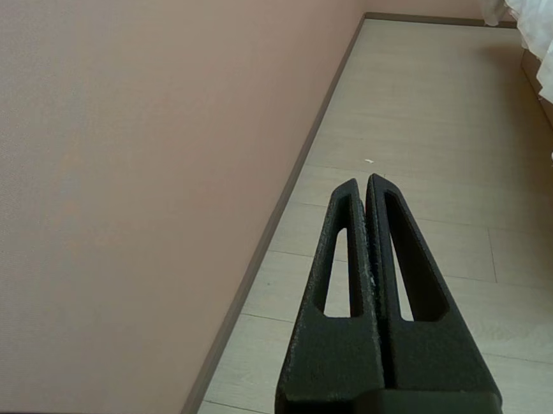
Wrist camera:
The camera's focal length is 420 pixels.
Input: The floor near (428, 135) and pixel (506, 21): which of them is farther from the lens?
Output: pixel (506, 21)
Input: Is pixel (146, 307) in excess of 74 centimetres from the lens? True or false?
Output: false
Input: What's the depth of pixel (29, 148) in this frame in centimeters?
Output: 36.5
Input: What distance separates pixel (203, 136) from the camera in centimeters?
Output: 66.5
